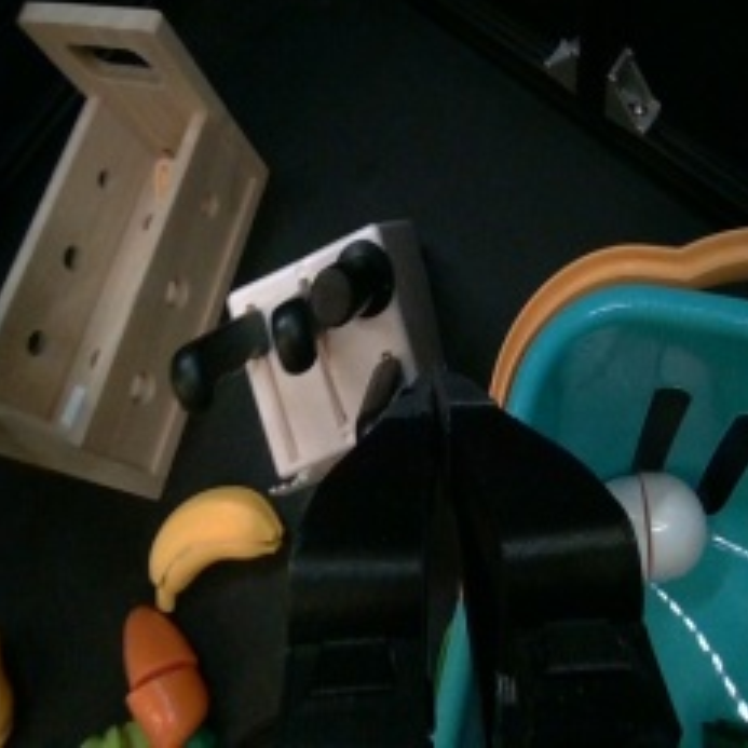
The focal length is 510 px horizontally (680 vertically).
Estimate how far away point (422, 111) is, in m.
0.39
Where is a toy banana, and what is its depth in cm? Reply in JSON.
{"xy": [221, 522], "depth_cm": 31.0}
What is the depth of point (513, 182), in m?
0.35
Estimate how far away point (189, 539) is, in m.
0.31
